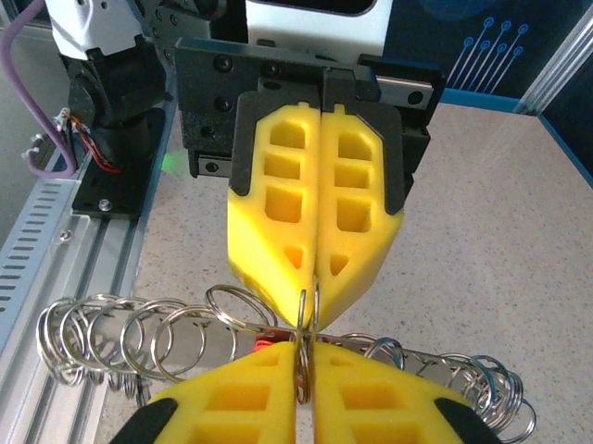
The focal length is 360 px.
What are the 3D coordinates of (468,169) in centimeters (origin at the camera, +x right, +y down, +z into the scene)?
(27.7, -9.1, 58.6)

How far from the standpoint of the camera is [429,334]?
38.7 cm

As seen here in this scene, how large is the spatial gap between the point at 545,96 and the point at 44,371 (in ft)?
3.175

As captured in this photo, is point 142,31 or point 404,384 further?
point 142,31

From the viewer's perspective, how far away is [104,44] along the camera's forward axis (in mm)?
320

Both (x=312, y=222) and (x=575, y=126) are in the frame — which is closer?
(x=312, y=222)

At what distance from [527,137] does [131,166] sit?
2.295ft

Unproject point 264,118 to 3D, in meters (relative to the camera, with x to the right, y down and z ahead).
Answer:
(-0.010, -0.033, 0.112)

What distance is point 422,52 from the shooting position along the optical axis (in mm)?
707

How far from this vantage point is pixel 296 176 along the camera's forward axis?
108 millimetres

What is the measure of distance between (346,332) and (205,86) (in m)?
0.301

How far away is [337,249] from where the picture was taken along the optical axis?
0.096 metres

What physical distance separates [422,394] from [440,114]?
0.706 meters

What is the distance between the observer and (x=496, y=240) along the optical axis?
49.5 cm

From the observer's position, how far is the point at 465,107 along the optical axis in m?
0.714

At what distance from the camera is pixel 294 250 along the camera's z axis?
9.4 centimetres

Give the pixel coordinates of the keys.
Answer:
(264,344)

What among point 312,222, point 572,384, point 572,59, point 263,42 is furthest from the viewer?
point 572,59
